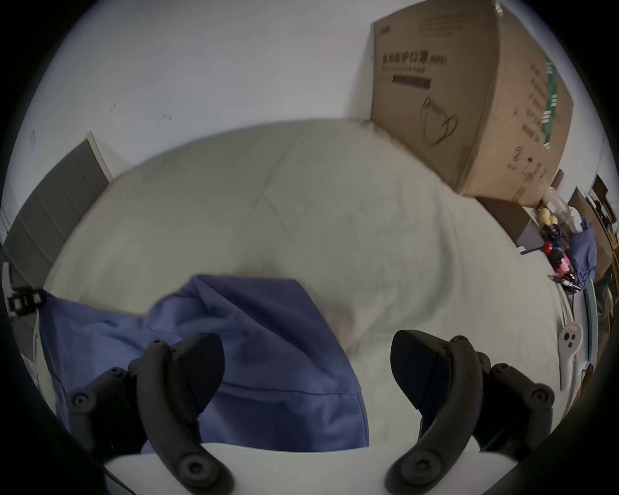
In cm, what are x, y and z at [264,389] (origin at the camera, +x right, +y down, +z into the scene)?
(-4.5, 13.9, 14.2)

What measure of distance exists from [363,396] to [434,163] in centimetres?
47.7

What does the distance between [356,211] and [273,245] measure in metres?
0.123

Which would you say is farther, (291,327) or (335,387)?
(291,327)

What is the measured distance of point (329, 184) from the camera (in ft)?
0.970

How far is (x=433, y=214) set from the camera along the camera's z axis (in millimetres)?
245

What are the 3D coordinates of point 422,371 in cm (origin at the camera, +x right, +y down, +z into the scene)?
(6.2, 6.8, 7.3)

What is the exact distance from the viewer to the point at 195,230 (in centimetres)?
24.1

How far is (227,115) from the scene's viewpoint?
600mm

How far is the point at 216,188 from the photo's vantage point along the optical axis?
0.312m

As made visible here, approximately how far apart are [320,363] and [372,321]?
0.197 ft

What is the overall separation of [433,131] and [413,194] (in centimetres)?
23.0

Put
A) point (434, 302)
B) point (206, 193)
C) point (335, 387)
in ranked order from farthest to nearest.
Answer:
point (206, 193) > point (434, 302) > point (335, 387)

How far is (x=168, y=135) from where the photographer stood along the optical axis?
0.595 metres

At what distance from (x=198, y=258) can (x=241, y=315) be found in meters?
0.094

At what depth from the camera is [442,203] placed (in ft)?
0.865

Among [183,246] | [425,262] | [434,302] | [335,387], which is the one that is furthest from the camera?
[183,246]

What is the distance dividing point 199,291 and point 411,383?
8.38 inches

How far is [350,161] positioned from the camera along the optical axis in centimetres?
35.3

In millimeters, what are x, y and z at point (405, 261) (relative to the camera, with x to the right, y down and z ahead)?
(112, 16, 195)

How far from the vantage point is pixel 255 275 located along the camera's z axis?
191mm

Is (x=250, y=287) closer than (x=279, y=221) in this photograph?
Yes

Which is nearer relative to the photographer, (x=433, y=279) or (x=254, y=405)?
(x=254, y=405)
